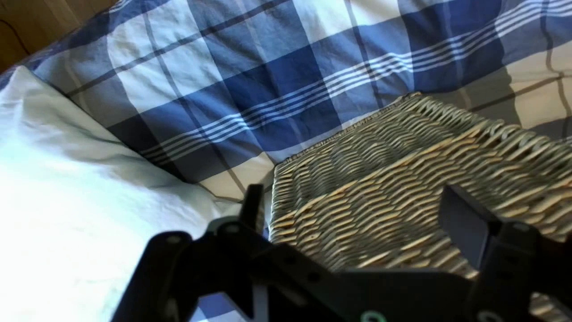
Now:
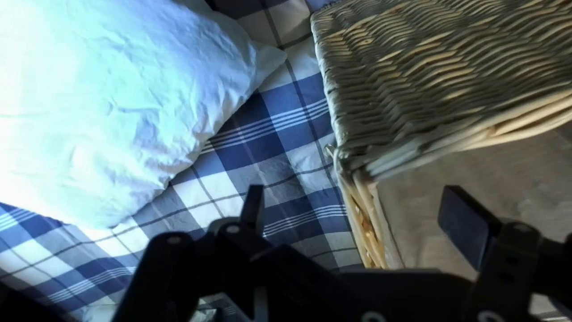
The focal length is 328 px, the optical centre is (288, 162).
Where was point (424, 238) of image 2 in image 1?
out of view
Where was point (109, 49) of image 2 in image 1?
[71, 232]
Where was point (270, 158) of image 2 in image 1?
hidden
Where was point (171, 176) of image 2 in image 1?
out of view
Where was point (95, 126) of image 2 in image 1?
[61, 300]
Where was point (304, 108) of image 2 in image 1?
hidden
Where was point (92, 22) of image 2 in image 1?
[54, 210]
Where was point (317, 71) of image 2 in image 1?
hidden
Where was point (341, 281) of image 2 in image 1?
on the gripper
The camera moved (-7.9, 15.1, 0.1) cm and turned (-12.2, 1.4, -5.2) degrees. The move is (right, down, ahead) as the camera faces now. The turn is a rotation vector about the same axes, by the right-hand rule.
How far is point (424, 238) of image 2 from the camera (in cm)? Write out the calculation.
In image 1: out of view, so can't triangulate
Estimated depth: about 46.8 cm
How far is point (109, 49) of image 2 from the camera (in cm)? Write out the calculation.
In image 1: (71, 232)
Lens distortion: small
Without the rotation = (71, 232) rotated by (12.2, -1.4, 5.2) degrees = (61, 142)
Parallax in y = 142 - 49 = 93 px
Pixels from centre = 142 - 162 = -20 px
Depth = (focal length * move down - pixels from centre * move ahead) / parallax = (328 * 15.1 - (-20) * 0.1) / 93 = (4952.8 - (-2)) / 93 = 4954.8 / 93 = 53.3 cm
